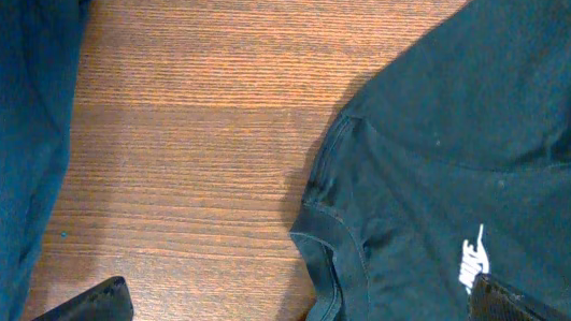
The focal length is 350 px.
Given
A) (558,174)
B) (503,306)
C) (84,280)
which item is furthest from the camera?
(84,280)

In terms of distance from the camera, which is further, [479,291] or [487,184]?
[487,184]

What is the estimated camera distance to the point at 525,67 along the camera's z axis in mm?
227

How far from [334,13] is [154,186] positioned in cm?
16.9

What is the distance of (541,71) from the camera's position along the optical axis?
8.89 inches

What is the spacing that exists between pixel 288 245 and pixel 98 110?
15.9 cm

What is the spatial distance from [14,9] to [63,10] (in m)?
0.025

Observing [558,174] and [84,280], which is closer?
[558,174]

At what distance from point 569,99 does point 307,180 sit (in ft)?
0.606

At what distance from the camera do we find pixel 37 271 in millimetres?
246

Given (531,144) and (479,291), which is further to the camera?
(531,144)

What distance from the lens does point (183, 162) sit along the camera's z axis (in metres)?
0.240

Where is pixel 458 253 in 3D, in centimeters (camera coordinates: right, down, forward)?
(11.6, 6.3, 22.6)

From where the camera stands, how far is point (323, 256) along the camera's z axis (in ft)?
0.756

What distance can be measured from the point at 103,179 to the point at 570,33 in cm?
33.1

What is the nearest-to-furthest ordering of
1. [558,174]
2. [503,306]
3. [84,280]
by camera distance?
[503,306]
[558,174]
[84,280]

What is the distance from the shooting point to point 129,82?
0.244m

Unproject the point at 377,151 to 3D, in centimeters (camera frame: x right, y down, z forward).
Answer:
(6.2, -0.6, 23.2)

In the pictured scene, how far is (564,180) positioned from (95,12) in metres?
0.337

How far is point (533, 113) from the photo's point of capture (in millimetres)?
225

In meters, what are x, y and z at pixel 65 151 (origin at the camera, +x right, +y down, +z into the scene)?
(-0.147, -0.006, 0.239)

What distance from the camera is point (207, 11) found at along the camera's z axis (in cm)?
24.1

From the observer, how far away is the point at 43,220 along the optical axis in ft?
0.760
